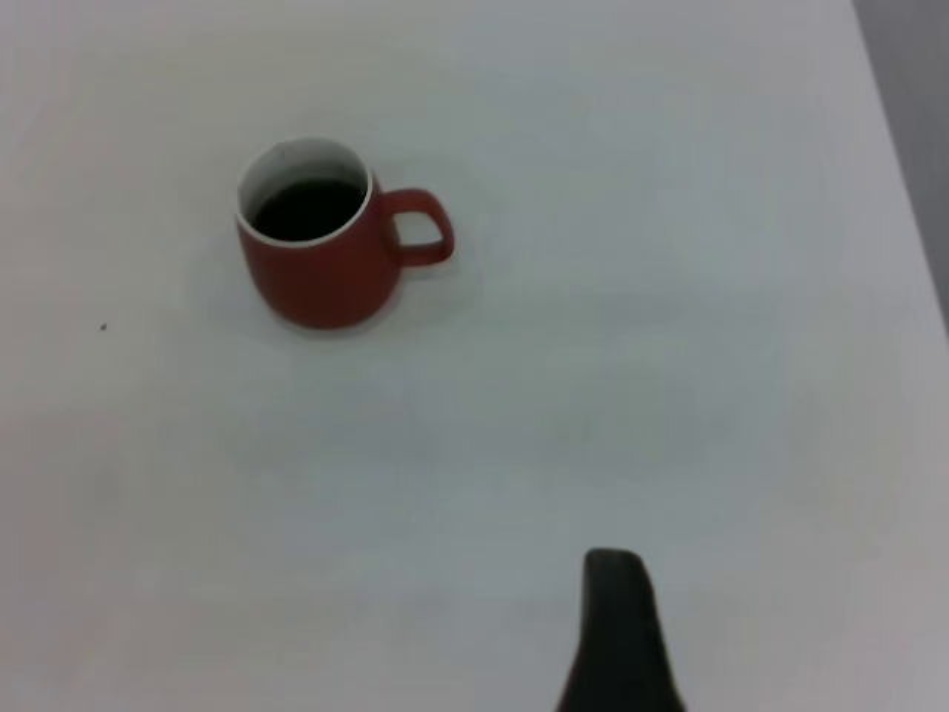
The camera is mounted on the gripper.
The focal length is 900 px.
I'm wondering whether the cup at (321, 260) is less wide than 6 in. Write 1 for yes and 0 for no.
1
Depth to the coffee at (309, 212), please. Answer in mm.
563 mm or so.
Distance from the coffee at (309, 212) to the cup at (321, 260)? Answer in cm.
Best guess: 6.7 cm.
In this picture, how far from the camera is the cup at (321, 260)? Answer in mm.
509 mm from the camera.
